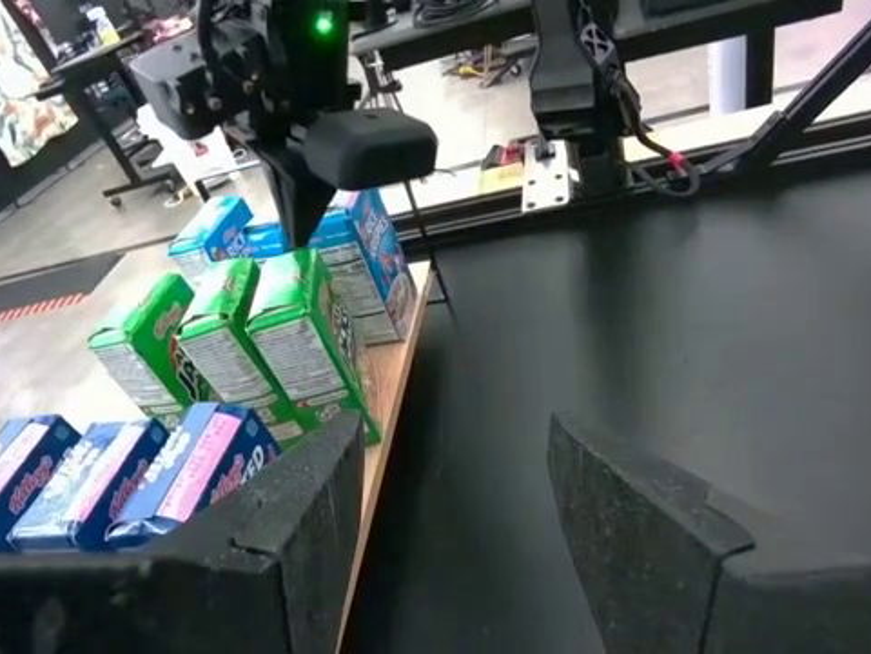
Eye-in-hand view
How deep is the blue cereal box at (66, 520) relative to the fingertips, in the gripper's pointing direction? (in millimeters)
Roughly 114 millimeters.
Going by the picture from the wrist, should the gripper shift up or shift down to point at the blue cereal box at (66, 520)?
Down.
Is the pointing axis of your fingers within 51 millimeters of the green cereal box at (300, 327)? (yes/no)
No.
Please estimate how far the green cereal box at (300, 327) lies ahead of the gripper tips along its pointing axis. (in millimeters)
Roughly 218 millimeters.
What direction, left or right, puts the gripper in line with the blue cereal box at (66, 520)?
Left.
